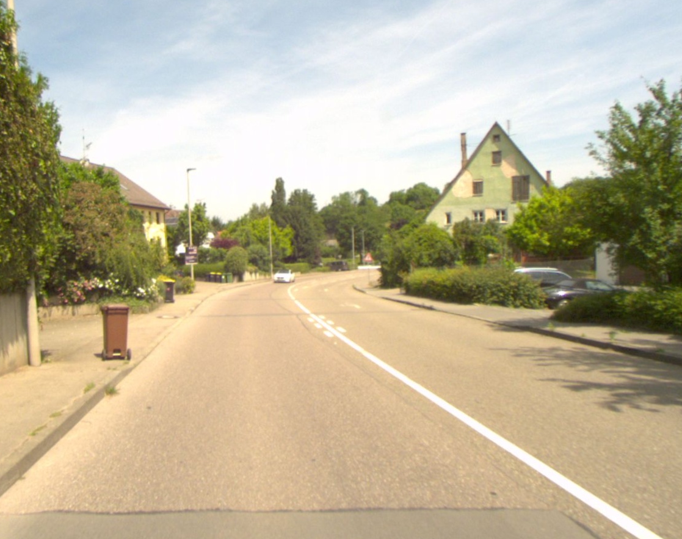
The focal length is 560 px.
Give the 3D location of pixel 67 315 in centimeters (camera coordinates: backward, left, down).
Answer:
(-1841, 986, 167)

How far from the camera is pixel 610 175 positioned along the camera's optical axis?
13.4 m

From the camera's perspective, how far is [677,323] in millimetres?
11384

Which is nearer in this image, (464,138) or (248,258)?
(464,138)

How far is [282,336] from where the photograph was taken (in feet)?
39.1

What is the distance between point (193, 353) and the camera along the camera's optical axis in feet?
36.2

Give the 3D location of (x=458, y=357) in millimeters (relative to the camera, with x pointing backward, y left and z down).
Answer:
(-9191, -1732, 1389)

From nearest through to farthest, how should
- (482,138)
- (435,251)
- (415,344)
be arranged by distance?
1. (415,344)
2. (435,251)
3. (482,138)

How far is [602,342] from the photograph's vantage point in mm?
10788

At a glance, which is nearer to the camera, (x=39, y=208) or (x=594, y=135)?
(x=39, y=208)

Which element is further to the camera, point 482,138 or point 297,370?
point 482,138

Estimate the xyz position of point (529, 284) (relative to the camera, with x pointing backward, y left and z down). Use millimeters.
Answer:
(-21135, -6313, 545)

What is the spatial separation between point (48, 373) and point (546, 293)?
17522mm

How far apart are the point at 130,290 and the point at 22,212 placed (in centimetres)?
1399

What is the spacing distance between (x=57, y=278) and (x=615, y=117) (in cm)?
1661

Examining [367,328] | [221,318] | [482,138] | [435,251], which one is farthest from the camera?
[482,138]

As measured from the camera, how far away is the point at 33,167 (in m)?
6.94

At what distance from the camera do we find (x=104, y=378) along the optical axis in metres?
7.64

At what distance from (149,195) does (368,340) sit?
51.0m

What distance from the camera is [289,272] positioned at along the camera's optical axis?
2434 inches

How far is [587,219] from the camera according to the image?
13.3 m

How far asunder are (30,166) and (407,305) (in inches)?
591

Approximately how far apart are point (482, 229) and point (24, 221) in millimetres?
34468
